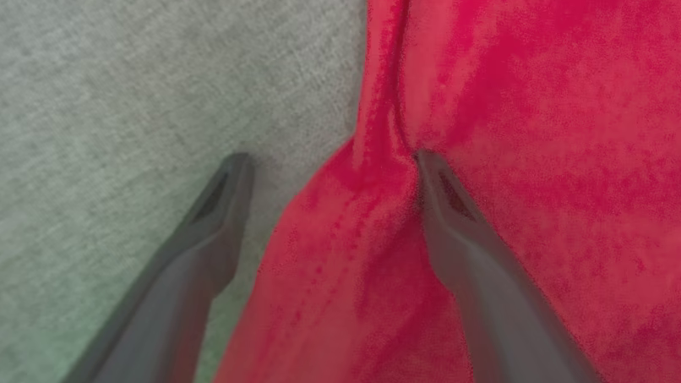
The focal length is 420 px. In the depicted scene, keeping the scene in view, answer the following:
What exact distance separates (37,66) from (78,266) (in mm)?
39

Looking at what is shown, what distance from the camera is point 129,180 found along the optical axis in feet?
0.27

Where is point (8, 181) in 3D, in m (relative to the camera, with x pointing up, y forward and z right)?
(0.002, 0.077, -0.062)

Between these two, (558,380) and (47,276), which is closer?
(558,380)

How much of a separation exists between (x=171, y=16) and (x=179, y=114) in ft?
0.06

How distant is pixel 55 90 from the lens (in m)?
0.07

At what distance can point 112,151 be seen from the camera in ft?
0.26

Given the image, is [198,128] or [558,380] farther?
[198,128]

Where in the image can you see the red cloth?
(656, 96)

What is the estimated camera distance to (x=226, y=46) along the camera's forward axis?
0.08m

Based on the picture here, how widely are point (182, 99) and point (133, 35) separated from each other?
0.049ft

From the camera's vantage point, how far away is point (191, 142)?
0.274 feet

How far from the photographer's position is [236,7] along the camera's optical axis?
0.255 feet

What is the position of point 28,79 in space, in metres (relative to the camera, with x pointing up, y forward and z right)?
(0.020, 0.073, -0.057)

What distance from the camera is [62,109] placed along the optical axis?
7.6cm

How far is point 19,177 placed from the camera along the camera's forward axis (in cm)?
7.7
